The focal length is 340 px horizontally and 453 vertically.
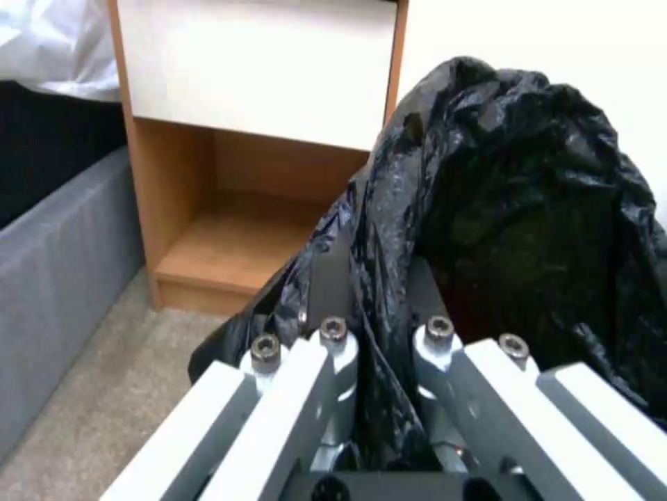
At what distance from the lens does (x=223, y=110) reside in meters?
0.48

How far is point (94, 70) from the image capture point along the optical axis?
50.6cm

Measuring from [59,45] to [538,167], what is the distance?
550mm

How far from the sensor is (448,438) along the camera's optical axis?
0.301 feet

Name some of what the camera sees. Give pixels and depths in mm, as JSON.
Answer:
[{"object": "crinkly black bag", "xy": [528, 209], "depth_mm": 174}]

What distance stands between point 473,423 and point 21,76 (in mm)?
554

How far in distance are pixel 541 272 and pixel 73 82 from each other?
596 mm

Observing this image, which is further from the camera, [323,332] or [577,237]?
[577,237]

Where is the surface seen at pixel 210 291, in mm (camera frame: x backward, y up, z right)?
(-621, -56, -224)

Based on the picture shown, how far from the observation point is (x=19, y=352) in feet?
1.38

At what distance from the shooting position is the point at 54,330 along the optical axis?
0.47 meters

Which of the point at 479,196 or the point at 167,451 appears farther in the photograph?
the point at 479,196

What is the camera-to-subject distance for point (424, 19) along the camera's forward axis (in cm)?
70.4

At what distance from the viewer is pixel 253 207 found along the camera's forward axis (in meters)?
0.81

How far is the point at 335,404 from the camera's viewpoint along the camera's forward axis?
0.09 metres

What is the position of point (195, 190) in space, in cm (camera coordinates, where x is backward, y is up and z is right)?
(-73.5, 9.7, -29.9)

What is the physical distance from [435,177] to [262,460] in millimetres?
101

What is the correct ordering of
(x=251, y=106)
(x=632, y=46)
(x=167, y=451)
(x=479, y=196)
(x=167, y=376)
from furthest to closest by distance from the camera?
(x=632, y=46)
(x=167, y=376)
(x=251, y=106)
(x=479, y=196)
(x=167, y=451)
